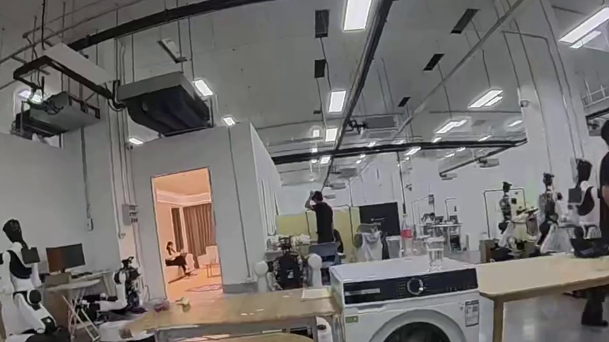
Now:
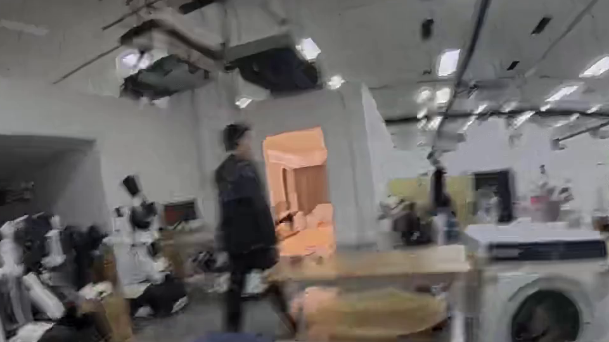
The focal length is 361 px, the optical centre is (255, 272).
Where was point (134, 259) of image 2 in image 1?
[16, 308]
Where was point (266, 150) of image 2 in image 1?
[155, 190]
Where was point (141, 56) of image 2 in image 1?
[34, 92]
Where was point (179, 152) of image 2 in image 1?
[67, 194]
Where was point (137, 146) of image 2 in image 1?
[25, 187]
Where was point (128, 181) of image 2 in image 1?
[9, 226]
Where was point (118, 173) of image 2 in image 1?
[2, 217]
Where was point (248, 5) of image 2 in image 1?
[144, 42]
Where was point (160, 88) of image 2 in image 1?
[50, 126]
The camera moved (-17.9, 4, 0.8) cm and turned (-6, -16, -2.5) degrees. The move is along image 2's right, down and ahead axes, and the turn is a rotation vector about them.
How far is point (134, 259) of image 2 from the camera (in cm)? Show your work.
Match in image 1: (16, 308)
Lens distortion: too large to triangulate
Estimated depth ≈ 389.5 cm
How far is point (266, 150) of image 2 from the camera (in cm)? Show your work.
Match in image 1: (155, 190)
Lens distortion: small
With the camera's turn undone = (155, 190) rotated by (6, 16, 2.5) degrees = (261, 151)
Shift in x = 261 − 266 = -5 px, too small to triangulate
Estimated depth ≈ 667.4 cm
